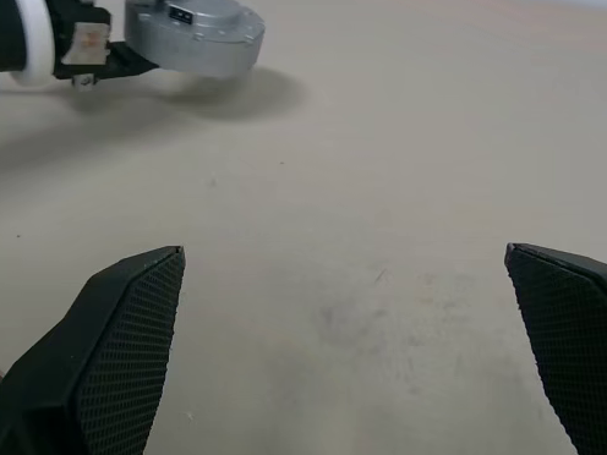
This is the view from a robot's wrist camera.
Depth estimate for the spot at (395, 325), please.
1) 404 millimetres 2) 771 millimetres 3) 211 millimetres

3

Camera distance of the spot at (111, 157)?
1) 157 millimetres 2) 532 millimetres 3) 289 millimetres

3

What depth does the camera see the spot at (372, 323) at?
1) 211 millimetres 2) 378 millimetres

1

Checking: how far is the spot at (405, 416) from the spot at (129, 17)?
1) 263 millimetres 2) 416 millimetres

1

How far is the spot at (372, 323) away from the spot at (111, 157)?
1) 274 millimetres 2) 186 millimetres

2

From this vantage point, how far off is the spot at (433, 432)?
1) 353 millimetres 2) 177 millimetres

2

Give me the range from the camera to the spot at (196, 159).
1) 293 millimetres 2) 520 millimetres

1

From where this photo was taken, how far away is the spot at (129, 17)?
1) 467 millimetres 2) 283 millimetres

2

